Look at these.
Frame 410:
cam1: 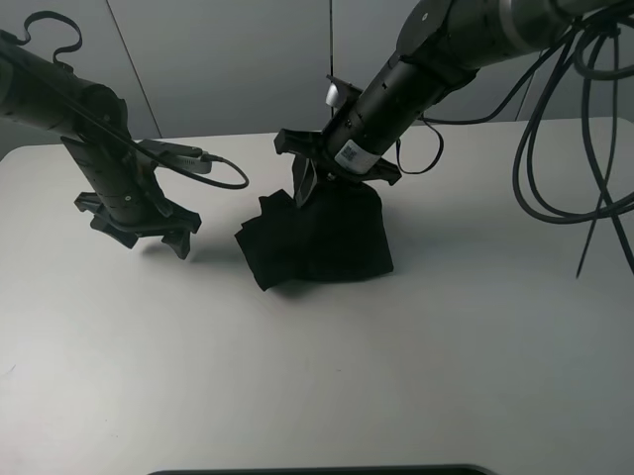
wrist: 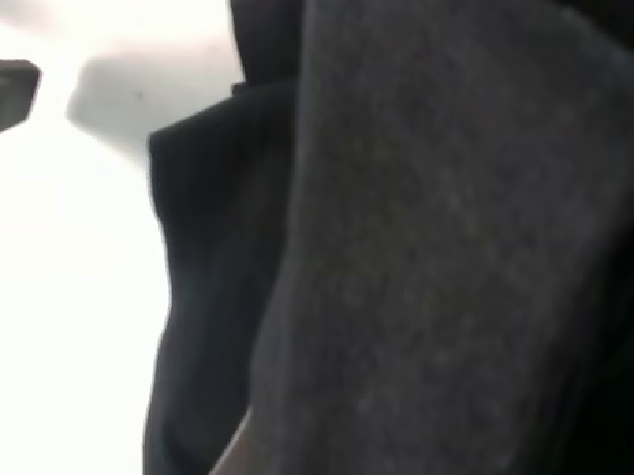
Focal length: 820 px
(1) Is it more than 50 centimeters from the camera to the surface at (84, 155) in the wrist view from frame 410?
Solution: No
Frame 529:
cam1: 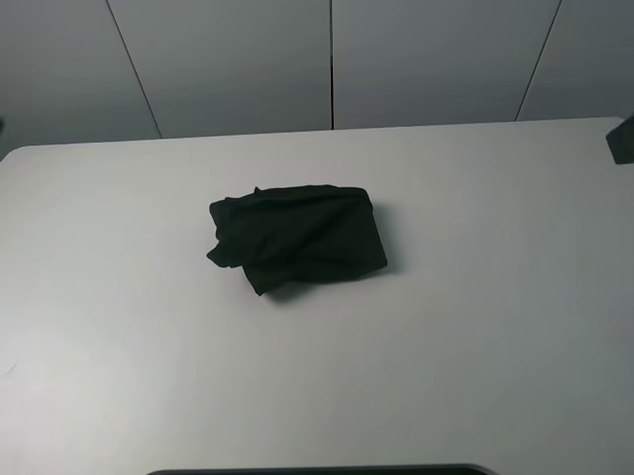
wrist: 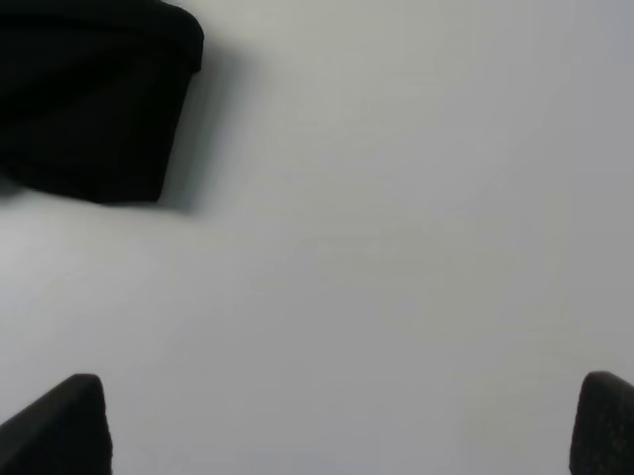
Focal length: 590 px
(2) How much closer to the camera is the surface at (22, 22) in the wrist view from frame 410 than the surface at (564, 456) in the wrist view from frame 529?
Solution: 9.5 centimeters
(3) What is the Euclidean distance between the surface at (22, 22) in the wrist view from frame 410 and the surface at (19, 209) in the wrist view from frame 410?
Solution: 6.5 centimeters
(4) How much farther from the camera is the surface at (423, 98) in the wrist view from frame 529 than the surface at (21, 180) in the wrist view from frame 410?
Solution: 13.5 centimeters
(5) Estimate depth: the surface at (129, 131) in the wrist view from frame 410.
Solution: 25.5 centimeters
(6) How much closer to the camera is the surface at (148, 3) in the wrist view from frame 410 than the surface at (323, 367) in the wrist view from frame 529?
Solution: 14.4 centimeters
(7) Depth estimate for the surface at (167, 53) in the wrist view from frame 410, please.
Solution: 24.0 centimeters
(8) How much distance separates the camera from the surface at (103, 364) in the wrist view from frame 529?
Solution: 39.0 centimeters
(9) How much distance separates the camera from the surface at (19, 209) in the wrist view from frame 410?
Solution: 29.1 centimeters
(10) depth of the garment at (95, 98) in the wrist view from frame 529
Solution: 39.6 centimeters
